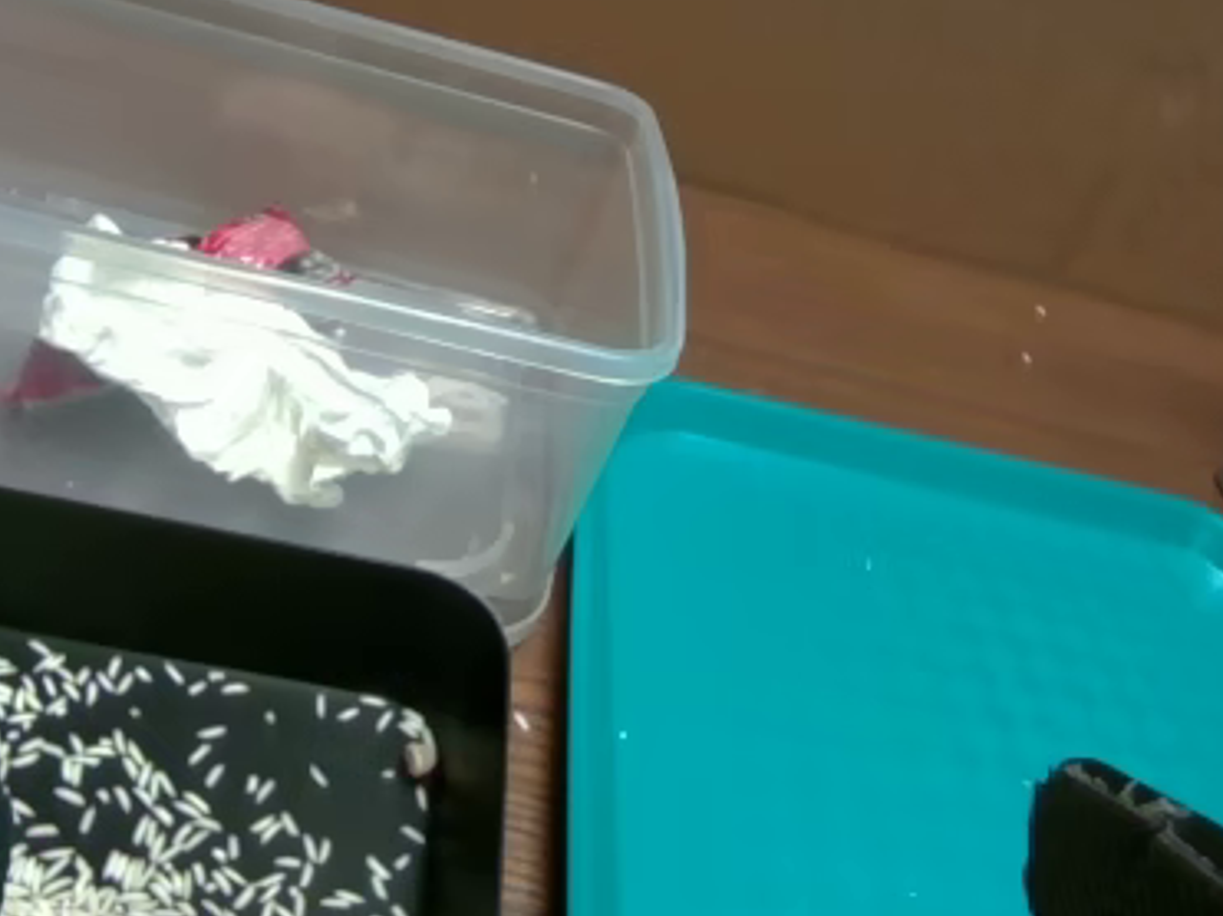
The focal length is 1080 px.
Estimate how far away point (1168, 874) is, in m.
0.076
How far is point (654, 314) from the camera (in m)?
0.274
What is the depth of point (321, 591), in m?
0.266
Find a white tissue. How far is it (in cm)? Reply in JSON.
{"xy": [291, 420], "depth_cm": 27.1}
